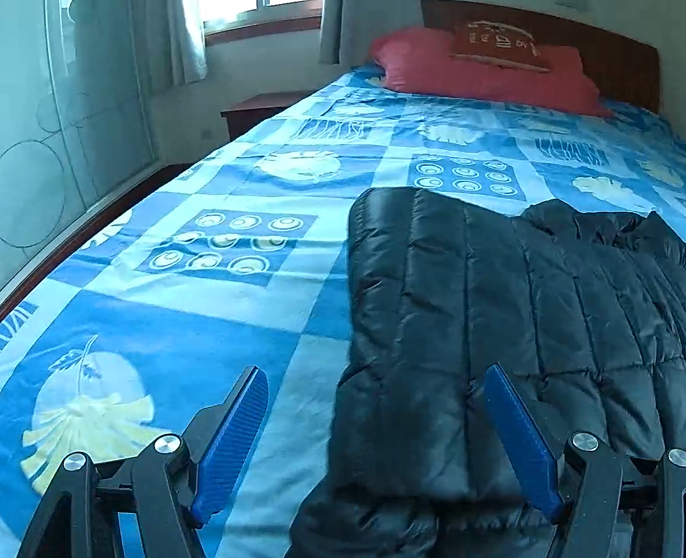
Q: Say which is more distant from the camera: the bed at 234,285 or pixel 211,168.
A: pixel 211,168
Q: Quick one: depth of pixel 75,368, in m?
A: 0.217m
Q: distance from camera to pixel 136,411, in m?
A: 0.192m
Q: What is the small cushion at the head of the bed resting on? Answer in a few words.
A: A long pillow
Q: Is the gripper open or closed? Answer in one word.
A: Open
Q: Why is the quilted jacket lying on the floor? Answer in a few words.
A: It's on the bed, not the floor
